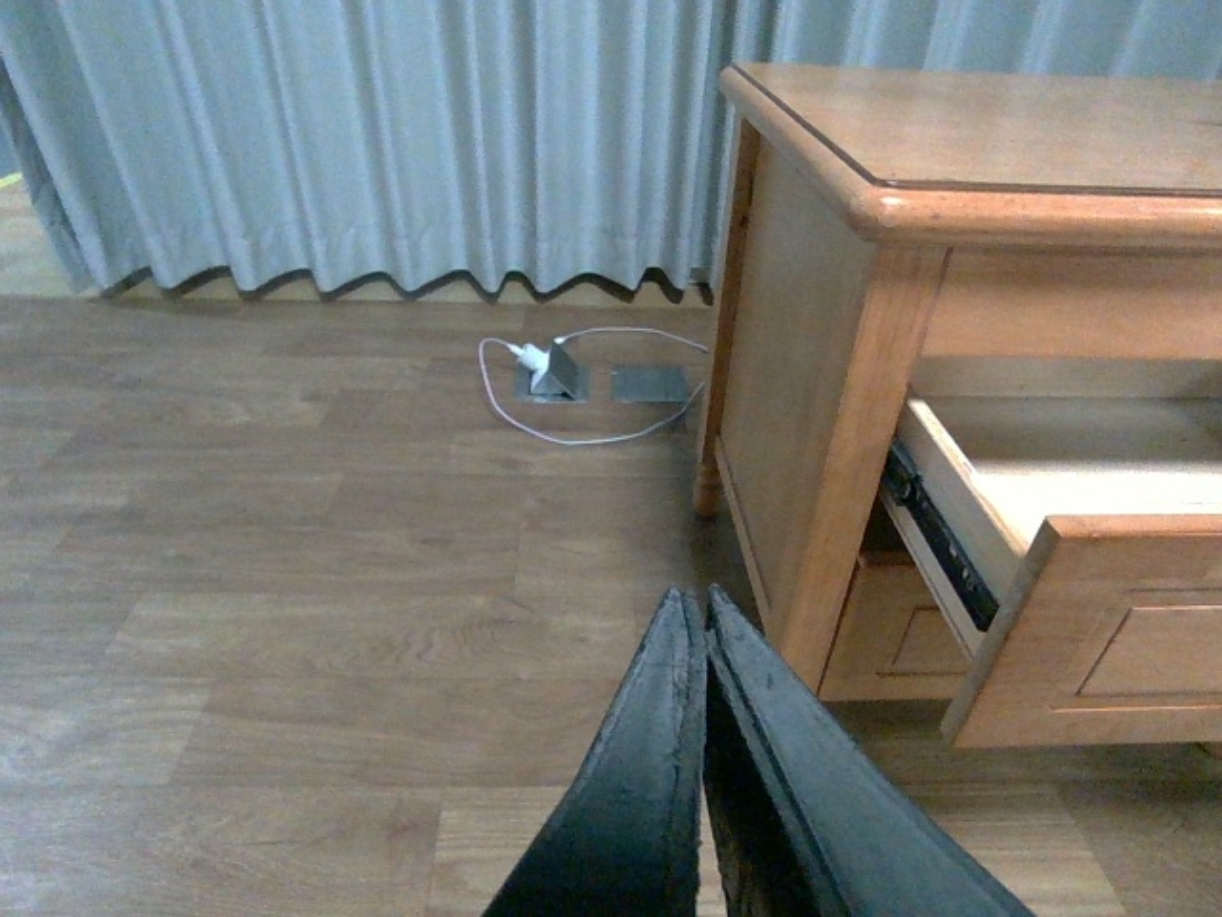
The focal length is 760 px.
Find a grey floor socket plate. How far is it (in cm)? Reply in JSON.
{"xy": [634, 383], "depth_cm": 125.3}
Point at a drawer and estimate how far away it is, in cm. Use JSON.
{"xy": [1058, 520], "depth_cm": 30.1}
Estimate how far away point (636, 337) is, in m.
1.40
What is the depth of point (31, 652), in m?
0.77
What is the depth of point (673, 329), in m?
1.42
